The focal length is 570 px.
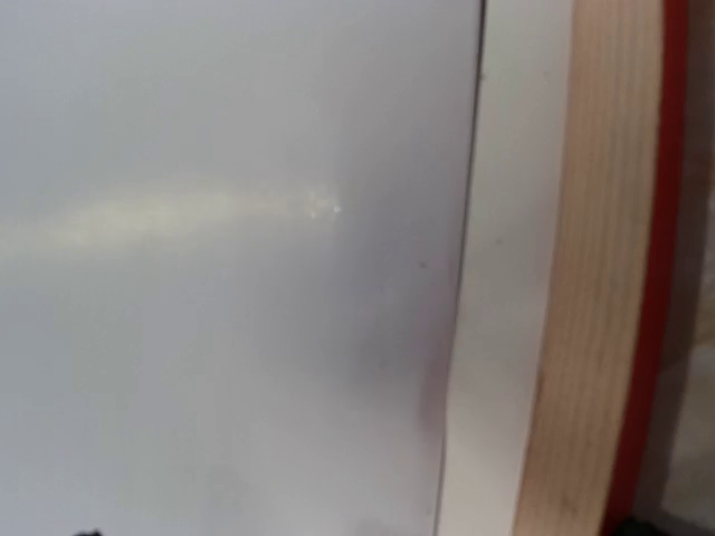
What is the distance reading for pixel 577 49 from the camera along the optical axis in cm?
10.3

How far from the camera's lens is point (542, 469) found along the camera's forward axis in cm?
10.1

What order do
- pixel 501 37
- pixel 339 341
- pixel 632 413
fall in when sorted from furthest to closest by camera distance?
pixel 339 341, pixel 501 37, pixel 632 413

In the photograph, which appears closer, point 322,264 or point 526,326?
point 526,326

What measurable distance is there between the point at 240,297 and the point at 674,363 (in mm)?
122

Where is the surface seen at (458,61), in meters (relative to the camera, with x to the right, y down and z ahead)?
(0.024, -0.047, 0.123)

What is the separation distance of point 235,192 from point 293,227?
0.032m

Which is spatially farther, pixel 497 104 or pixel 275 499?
pixel 275 499

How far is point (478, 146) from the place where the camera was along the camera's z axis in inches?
4.71

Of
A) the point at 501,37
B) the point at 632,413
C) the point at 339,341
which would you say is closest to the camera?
the point at 632,413

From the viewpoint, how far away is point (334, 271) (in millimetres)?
145

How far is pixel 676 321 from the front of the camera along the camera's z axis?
93 mm

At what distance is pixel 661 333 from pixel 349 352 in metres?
0.074

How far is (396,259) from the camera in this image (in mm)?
134

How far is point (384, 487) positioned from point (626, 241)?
8.1 centimetres

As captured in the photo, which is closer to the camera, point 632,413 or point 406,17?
point 632,413

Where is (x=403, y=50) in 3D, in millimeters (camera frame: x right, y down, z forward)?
(13, -53, 134)

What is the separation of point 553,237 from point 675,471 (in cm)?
4.9

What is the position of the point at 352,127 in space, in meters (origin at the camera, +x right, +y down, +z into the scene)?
(0.000, -0.036, 0.143)

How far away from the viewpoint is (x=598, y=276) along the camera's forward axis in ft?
0.318

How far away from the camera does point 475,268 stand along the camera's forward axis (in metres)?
0.120

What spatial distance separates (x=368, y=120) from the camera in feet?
0.459

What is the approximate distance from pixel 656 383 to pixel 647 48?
0.060m
